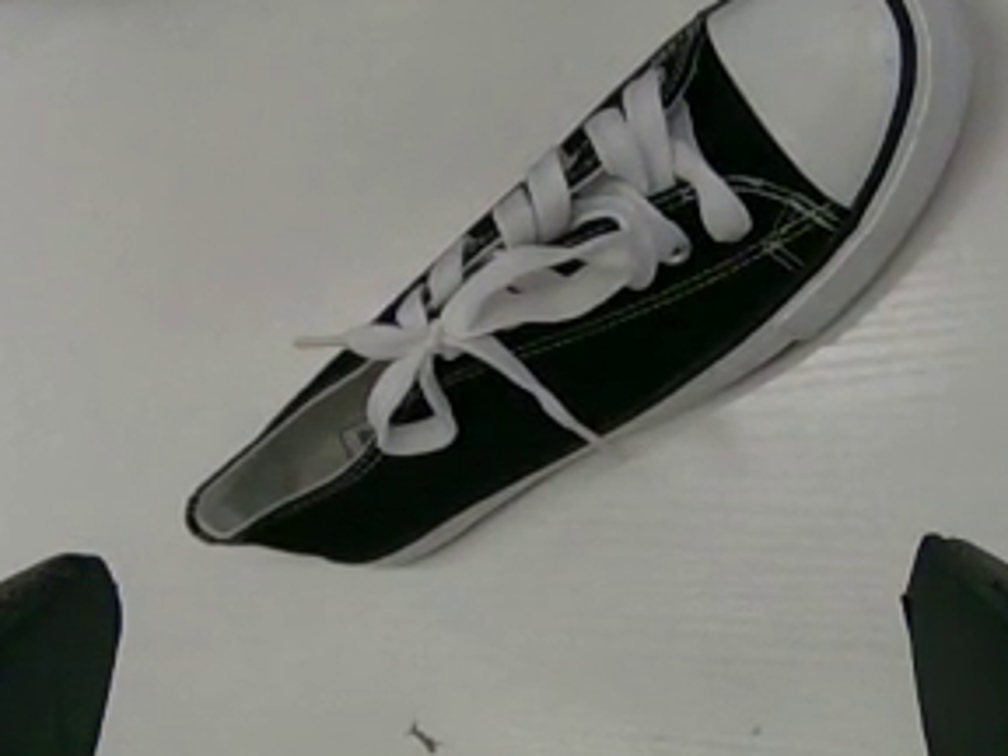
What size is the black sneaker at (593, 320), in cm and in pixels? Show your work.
Actual size: about 24.4 cm
Opposite edges: (326, 558), (952, 3)
Size in pixels = sqrt((952 - 326)^2 + (558 - 3)^2) = 837 px
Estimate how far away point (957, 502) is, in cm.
38.4
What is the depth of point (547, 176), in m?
0.368
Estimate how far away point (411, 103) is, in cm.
46.9
